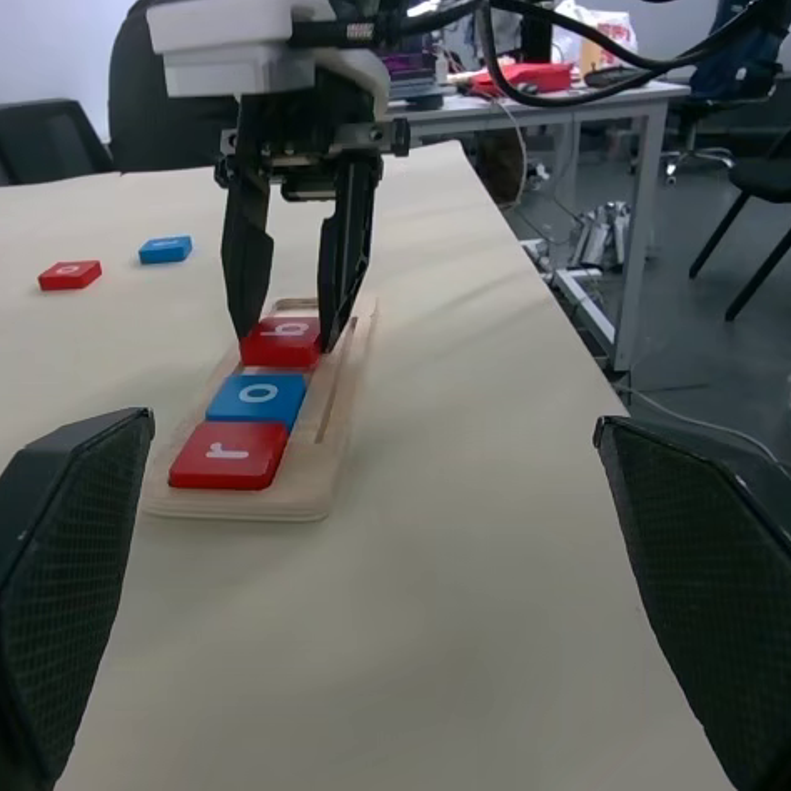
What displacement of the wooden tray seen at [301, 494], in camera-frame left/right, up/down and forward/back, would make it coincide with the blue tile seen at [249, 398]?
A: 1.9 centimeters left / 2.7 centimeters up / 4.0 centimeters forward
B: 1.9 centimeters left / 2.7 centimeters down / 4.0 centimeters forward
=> A
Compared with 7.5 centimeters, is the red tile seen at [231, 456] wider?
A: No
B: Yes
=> A
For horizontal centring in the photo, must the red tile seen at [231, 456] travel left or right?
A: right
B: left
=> A
